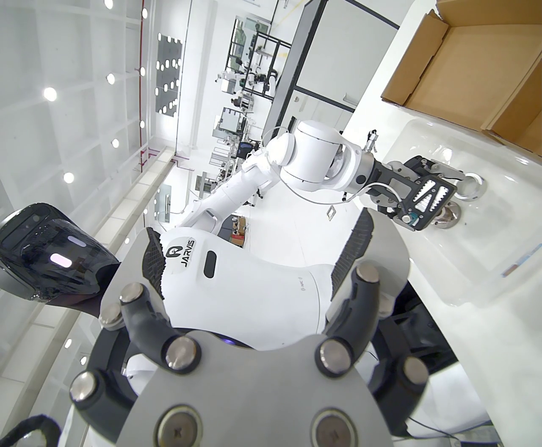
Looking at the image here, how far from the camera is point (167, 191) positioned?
5815mm

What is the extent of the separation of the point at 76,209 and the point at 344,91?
5.020 metres

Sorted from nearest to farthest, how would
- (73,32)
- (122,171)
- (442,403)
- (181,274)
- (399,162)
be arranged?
(399,162) < (181,274) < (442,403) < (73,32) < (122,171)

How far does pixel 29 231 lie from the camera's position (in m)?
0.361

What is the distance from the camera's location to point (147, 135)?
18.139ft

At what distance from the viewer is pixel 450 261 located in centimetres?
34.5

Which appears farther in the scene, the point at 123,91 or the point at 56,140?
the point at 123,91

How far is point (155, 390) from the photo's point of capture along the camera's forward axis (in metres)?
0.049

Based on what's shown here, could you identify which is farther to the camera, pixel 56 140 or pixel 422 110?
pixel 56 140

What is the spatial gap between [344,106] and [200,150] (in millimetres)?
5317

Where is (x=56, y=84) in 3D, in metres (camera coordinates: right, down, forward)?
(-3.214, -2.105, 3.015)

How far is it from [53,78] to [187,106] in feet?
8.719

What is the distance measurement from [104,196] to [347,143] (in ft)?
18.564

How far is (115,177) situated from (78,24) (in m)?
2.914

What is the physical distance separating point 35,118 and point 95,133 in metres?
1.198

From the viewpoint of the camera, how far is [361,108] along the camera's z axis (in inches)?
28.61

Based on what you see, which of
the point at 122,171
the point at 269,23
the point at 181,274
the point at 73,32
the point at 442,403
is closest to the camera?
the point at 181,274

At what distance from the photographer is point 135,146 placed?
5323 mm

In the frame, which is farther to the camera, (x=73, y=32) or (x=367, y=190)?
(x=73, y=32)

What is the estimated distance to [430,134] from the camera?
43.5 cm

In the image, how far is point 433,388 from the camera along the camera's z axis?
57.0 centimetres

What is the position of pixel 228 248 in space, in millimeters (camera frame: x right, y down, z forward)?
(-77, 77, 495)

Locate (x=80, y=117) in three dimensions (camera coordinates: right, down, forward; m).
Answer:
(-3.271, -1.826, 3.607)
